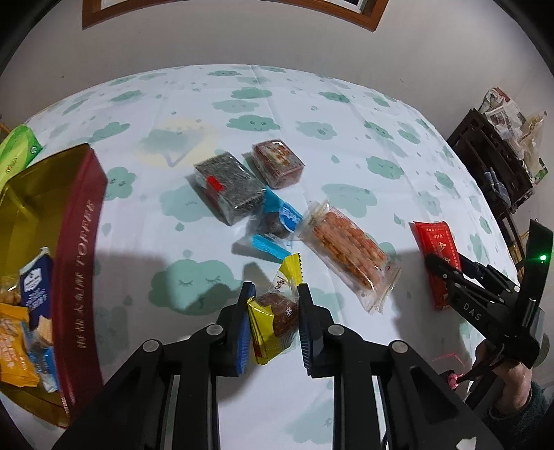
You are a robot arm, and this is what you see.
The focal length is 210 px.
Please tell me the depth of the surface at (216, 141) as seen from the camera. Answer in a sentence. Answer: In this image, the depth of the surface at (216, 141) is roughly 0.22 meters.
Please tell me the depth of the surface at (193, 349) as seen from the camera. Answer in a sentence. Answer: In this image, the depth of the surface at (193, 349) is roughly 0.06 meters.
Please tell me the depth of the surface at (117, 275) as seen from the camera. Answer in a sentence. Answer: In this image, the depth of the surface at (117, 275) is roughly 0.13 meters.
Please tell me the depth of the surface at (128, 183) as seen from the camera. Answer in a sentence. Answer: In this image, the depth of the surface at (128, 183) is roughly 0.17 meters.
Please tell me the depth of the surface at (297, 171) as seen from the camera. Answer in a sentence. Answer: In this image, the depth of the surface at (297, 171) is roughly 0.19 meters.
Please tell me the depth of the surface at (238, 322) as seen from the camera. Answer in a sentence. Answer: In this image, the depth of the surface at (238, 322) is roughly 0.08 meters.
